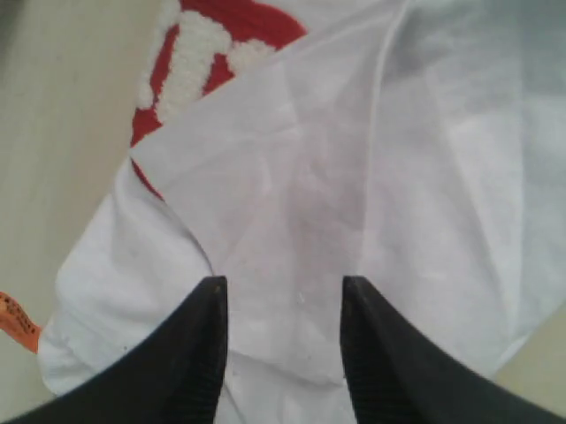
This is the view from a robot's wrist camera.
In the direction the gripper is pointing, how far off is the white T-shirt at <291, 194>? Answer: Looks like 48 millimetres.
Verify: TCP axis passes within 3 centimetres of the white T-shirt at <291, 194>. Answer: yep
